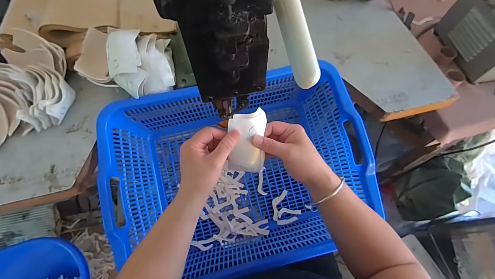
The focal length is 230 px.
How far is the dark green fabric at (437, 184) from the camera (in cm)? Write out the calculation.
Edge pixels: (395, 202), (467, 175)
Real size ~ 30.2 cm
Size in the image = sqrt((467 - 395)**2 + (202 - 175)**2) = 77 px
Distance from the camera = focal length * real size / size in the image = 230 * 30.2 / 77 = 90.2 cm
